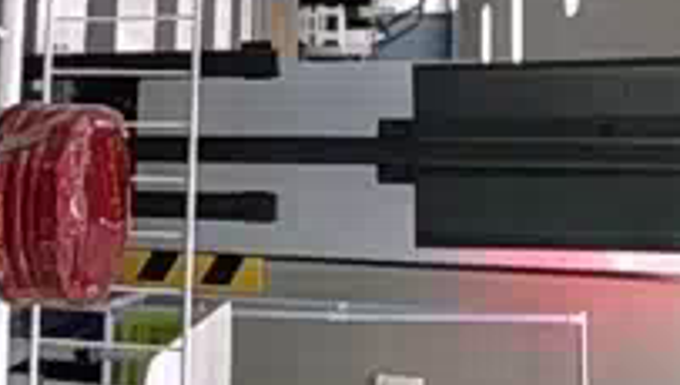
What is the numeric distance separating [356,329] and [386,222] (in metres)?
0.299

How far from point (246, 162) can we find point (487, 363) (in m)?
0.995

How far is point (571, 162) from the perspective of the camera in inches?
49.77

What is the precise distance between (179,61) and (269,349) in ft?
2.835

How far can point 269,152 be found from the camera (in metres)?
1.277

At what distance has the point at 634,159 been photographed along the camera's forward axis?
1260mm

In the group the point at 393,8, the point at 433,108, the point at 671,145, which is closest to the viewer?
the point at 671,145

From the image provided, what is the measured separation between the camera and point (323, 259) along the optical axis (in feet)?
6.730

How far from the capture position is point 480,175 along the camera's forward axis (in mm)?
1275

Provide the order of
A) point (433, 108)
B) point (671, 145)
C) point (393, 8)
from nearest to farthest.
point (671, 145) → point (433, 108) → point (393, 8)

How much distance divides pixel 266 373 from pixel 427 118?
3.303ft

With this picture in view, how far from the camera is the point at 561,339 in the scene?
1958 millimetres

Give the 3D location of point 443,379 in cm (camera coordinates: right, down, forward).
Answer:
(25.2, 47.8, 198.6)

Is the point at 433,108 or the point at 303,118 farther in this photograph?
the point at 303,118

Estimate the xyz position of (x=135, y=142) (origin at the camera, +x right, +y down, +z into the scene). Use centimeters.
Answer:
(-37.5, -9.1, 128.9)

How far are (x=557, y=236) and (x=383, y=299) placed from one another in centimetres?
75.3

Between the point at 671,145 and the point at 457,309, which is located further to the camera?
the point at 457,309

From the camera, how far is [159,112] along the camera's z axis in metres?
2.115

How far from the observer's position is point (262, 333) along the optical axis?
2017mm

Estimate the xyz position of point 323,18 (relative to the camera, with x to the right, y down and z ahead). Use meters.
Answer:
(-0.232, -2.205, 9.157)

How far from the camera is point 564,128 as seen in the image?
1261 millimetres

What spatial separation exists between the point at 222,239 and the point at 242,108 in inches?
15.03

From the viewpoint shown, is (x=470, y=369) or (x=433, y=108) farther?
(x=470, y=369)
